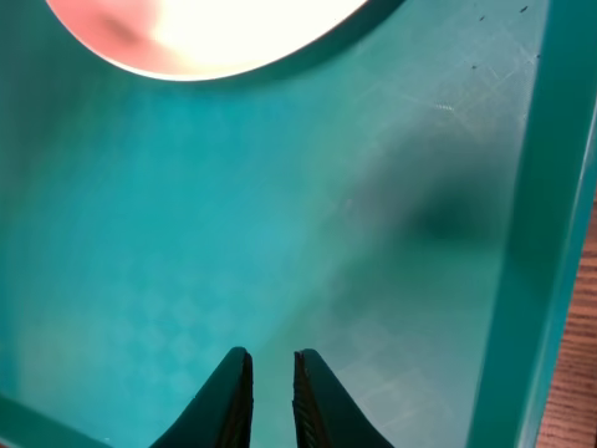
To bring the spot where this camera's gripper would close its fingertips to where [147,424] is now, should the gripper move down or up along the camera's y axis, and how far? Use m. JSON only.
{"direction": "down", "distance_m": 0.065}

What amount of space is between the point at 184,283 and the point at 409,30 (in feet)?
0.44

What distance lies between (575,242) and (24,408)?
0.918ft

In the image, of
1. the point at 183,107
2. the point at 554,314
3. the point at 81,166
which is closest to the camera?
the point at 554,314

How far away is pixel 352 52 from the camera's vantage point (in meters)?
0.15

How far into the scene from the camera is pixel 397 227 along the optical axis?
0.482ft

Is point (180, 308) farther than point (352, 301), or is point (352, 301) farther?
point (180, 308)

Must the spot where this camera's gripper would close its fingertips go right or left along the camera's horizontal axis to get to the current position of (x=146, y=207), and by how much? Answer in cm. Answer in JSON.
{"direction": "left", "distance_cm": 6.3}

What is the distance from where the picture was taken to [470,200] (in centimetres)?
13.9

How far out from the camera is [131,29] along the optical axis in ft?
0.55

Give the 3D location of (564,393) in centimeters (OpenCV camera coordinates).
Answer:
(8.6, 5.5, 13.6)

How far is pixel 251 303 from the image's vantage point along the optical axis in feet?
0.55

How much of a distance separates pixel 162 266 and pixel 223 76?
0.09 meters

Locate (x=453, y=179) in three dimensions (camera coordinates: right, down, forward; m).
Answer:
(0.052, -0.015, 0.140)

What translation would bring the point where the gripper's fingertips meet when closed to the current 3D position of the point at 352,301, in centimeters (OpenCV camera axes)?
(2.7, -0.5, 6.0)

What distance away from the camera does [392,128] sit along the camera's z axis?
0.473ft

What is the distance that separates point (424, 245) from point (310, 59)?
8.0 cm

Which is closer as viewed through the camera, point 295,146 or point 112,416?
point 295,146

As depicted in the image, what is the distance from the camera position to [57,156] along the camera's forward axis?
0.644ft

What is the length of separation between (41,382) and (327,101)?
0.22 metres

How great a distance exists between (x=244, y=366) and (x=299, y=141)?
95 mm

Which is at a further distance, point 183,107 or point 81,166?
point 81,166

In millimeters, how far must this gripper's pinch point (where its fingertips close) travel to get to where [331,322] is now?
66

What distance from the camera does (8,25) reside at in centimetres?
19.9

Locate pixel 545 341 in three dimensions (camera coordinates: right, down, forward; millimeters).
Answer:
(74, 35, 125)

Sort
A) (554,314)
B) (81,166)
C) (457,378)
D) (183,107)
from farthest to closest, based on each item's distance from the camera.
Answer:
(81,166)
(183,107)
(457,378)
(554,314)

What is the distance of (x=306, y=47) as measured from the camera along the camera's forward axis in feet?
0.50
